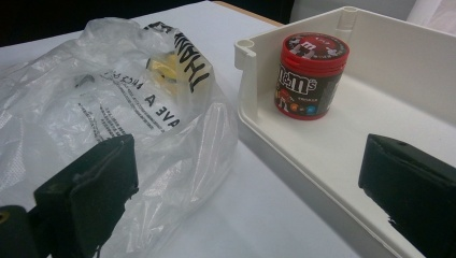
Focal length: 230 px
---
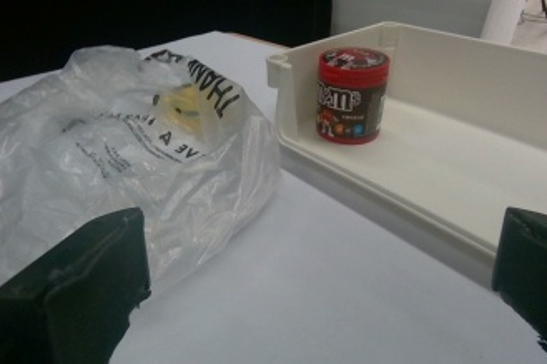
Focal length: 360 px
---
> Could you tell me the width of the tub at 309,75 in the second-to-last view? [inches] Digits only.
2.3
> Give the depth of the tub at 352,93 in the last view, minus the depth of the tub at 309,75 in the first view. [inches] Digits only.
3.6
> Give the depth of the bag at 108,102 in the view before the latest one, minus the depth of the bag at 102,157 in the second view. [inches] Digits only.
-1.9
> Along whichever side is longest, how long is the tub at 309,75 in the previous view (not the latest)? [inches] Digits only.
3.6
